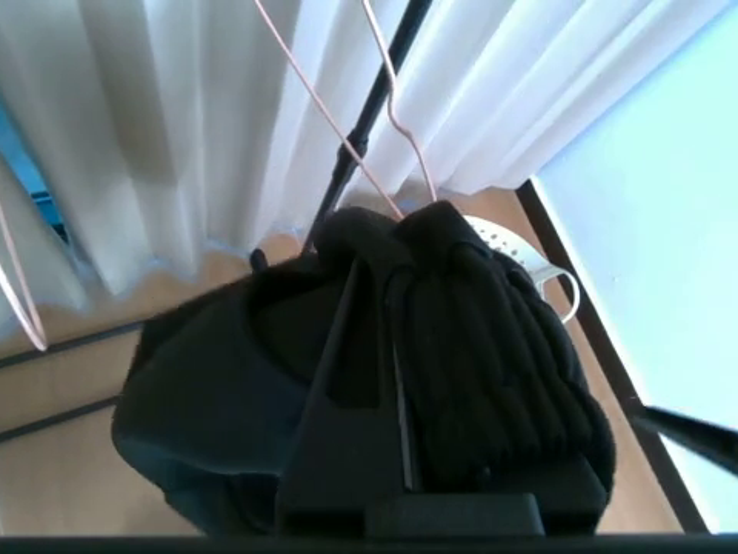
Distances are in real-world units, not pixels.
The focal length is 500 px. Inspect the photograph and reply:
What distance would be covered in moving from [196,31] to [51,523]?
3.449 feet

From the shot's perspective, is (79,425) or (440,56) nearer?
(440,56)

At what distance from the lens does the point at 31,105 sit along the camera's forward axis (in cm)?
64.0

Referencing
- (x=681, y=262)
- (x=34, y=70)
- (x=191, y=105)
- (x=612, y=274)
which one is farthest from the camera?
(x=612, y=274)

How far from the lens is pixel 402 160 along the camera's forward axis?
126.6 centimetres

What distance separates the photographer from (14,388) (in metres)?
1.15

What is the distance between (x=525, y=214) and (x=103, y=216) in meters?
1.36

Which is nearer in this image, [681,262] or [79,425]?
[79,425]

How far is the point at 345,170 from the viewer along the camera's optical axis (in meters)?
0.71

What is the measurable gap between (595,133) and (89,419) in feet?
5.09

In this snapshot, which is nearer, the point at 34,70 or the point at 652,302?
the point at 34,70

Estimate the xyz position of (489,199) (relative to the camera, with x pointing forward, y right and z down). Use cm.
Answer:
(178.3, 42.8, -27.7)

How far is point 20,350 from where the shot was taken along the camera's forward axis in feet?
3.89

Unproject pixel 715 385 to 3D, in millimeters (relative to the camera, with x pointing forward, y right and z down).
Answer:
(1345, 938, 294)

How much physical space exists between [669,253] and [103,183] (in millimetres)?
1383

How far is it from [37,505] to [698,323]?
5.479 feet

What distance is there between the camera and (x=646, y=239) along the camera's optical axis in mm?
1418

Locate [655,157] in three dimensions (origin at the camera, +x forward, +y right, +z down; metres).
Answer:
(1.330, 0.765, -0.318)

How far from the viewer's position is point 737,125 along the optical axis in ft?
3.72

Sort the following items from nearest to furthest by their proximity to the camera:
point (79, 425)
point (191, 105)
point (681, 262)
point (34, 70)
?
point (34, 70), point (191, 105), point (79, 425), point (681, 262)

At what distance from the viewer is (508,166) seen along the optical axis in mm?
1620

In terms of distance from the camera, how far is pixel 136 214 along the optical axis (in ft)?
3.56

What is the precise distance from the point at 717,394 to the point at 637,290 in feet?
1.14
